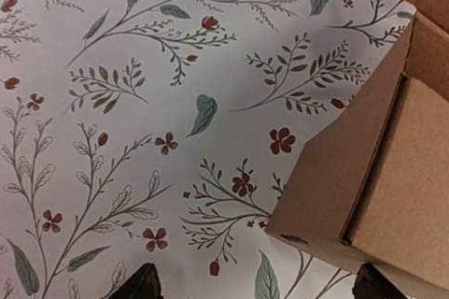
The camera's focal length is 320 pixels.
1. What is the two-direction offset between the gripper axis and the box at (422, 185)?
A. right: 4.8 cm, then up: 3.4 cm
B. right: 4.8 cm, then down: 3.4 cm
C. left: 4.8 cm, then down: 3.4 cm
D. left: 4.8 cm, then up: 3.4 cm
A
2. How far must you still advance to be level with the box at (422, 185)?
0.5 cm
